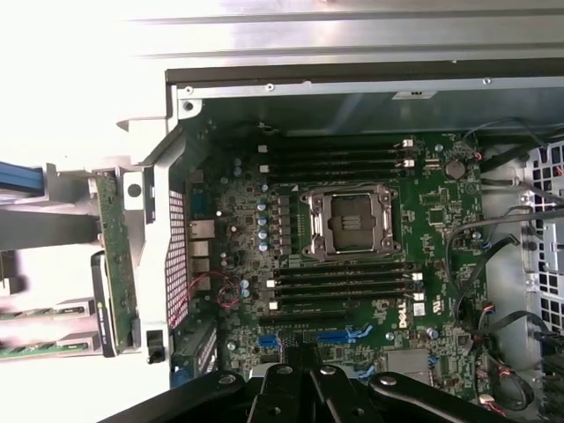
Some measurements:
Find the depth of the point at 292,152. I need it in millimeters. I'd estimate 360 millimeters.
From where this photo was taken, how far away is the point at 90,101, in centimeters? Close to 38.0 centimeters.
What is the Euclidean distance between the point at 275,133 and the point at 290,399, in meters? Approximately 0.290 meters.
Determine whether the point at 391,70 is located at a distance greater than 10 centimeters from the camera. Yes.
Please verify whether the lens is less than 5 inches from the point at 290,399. Yes.
